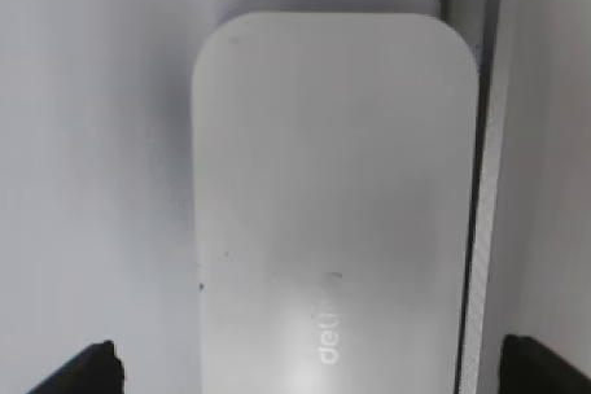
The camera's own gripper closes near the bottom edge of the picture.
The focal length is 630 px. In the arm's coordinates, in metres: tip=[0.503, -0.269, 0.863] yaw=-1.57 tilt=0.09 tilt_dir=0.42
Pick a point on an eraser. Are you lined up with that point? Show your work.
Eraser: pixel (329, 272)
Spot straight below the gripper: (310, 295)
Offset right in the picture ≈ 0.005 m
Offset up in the picture ≈ 0.006 m
Picture right, in the arm's axes = (cos(yaw), sin(yaw)) = (cos(-1.57), sin(-1.57)) = (0.001, -1.000)
Picture up, in the arm's axes = (-sin(yaw), cos(yaw)) = (1.000, 0.001)
Move = offset right * picture right + offset up * picture up = 0.005 * (0.001, -1.000) + 0.006 * (1.000, 0.001) = (0.006, -0.005) m
Goal = tip + move = (0.503, -0.269) + (0.006, -0.005) = (0.509, -0.274) m
Distance to move = sqrt(0.006^2 + (-0.005)^2) = 0.008 m
Lined up (within 0.02 m)? 0.008 < 0.02, so yes
